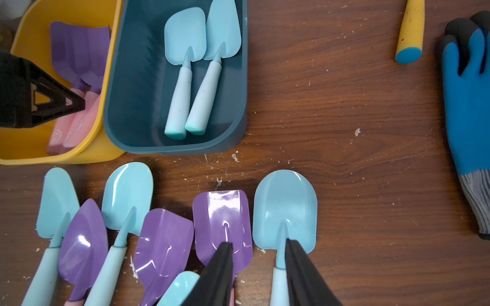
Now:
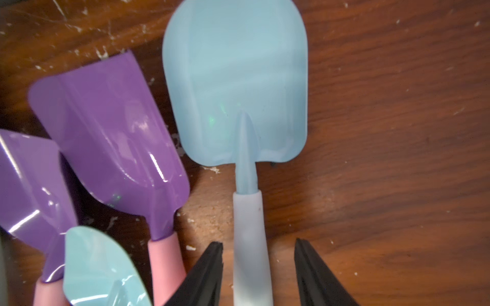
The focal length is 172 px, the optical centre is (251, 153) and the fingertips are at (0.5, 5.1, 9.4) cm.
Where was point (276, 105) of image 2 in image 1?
[300, 223]
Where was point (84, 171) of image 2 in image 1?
[201, 241]
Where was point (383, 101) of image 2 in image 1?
[354, 231]
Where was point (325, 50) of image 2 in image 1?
[325, 200]
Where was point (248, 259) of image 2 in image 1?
out of view
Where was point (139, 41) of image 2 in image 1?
[238, 178]
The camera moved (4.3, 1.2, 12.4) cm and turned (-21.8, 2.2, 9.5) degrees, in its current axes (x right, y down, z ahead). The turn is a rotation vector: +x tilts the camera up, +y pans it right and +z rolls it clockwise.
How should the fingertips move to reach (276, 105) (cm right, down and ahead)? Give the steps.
In image 1: (300, 223)
Lens distortion: small, but non-square pixels can throw off triangulation
Depth ≈ 10.2 cm
Right of the camera ≈ 1.5 cm
Down from the camera ≈ -2.6 cm
From the fingertips = (right, down, depth) - fingertips = (1.5, -2.6, 10.2) - (0.5, 5.1, 9.4) = (1.0, -7.7, 0.8) cm
Between the fingers? no
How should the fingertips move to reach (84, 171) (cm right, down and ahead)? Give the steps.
In image 1: (201, 241)
Lens distortion: small
With the camera's turn undone = (201, 241) rotated by (21.8, -2.2, -9.5) degrees = (208, 176)
Shift in x = 208 - 84 = 124 px
Pixels from centre = 208 - 251 = -43 px
Depth = (focal length × move right - pixels from centre × move ahead) / shift = (172 × 4.3 - (-43) × 12.4) / 124 = (739.6 - (-533.2)) / 124 = 1272.8 / 124 = 10.3 cm
Right of the camera = (x - centre x) × depth / focal length = (84 - 251) × 10.3 / 172 = -10.0 cm
Down from the camera = (y - centre y) × depth / focal length = (171 - 153) × 10.3 / 172 = 1.1 cm
From the fingertips = (right, down, depth) - fingertips = (-10.0, 1.1, 10.3) - (0.5, 5.1, 9.4) = (-10.5, -4.0, 0.9) cm
Between the fingers? no
